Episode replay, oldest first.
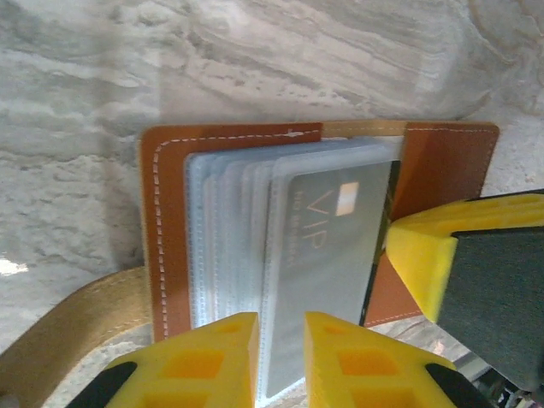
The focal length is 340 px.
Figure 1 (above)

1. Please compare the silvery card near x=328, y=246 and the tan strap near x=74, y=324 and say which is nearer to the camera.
The tan strap is closer to the camera.
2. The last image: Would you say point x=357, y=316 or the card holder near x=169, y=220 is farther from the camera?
Point x=357, y=316 is more distant.
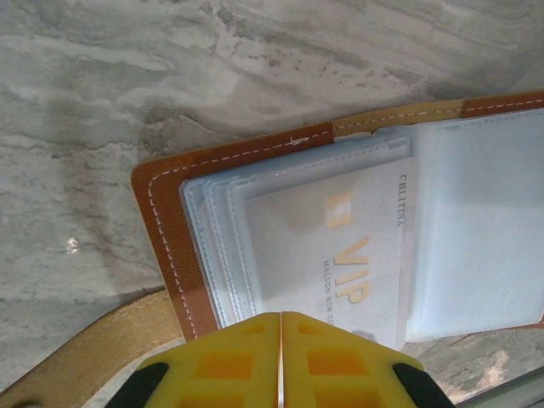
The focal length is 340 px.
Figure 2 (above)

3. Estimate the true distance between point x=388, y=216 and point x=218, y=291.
Just about 5.8cm.
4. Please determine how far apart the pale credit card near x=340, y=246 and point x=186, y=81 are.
approx 6.5cm
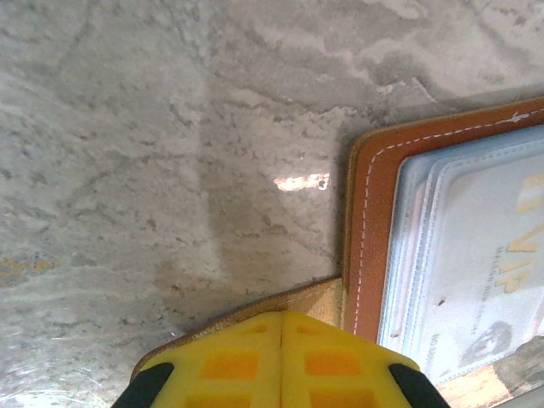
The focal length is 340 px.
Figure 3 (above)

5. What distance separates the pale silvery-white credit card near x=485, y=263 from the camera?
Roughly 9.4cm.
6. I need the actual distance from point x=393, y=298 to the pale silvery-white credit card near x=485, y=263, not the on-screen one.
2.8cm
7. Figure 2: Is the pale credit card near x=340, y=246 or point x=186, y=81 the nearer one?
Point x=186, y=81, I think.
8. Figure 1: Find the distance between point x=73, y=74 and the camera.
Maybe 7.9cm.
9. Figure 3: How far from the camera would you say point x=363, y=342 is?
7.1cm from the camera.
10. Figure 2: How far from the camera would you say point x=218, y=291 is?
The camera is 10.3cm from point x=218, y=291.
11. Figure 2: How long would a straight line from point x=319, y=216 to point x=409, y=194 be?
Roughly 3.0cm in a straight line.
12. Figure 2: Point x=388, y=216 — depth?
Roughly 10.4cm from the viewpoint.
